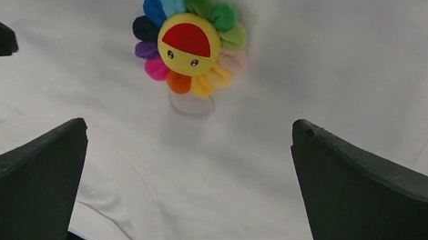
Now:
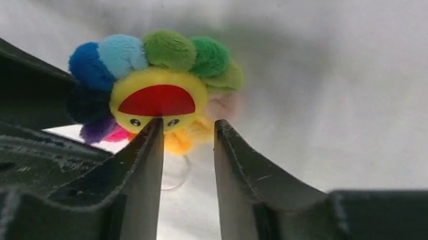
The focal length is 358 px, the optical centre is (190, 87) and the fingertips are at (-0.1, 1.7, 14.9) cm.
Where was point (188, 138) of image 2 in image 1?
[208, 83]
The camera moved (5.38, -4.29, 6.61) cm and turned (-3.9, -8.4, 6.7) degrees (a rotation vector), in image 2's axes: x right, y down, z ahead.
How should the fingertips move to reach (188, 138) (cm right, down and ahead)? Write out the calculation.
Match in image 1: (208, 83)
Lens distortion: small
With the camera's turn undone = (208, 83) rotated by (3.9, 8.4, -6.7) degrees = (259, 53)
Shift in y = 53 − 138 = -85 px
Pixels from centre = 53 − 87 = -34 px
Depth = (focal length × move down − pixels from centre × move ahead) ÷ shift = (358 × (-4.29) − (-34) × 6.61) ÷ (-85) = (-1535.82 − (-224.74)) ÷ (-85) = -1311.08 ÷ (-85) = 15.4 cm
Right of the camera = (x − centre x) × depth ÷ focal length = (188 − 190) × 15.4 ÷ 358 = -0.1 cm
Down from the camera = (y − centre y) × depth ÷ focal length = (138 − 87) × 15.4 ÷ 358 = 2.2 cm
From the fingertips = (right, down, depth) − fingertips = (-0.1, 2.2, 15.4) − (-0.1, 1.7, 14.9) = (0.0, 0.5, 0.5) cm
Between the fingers? yes
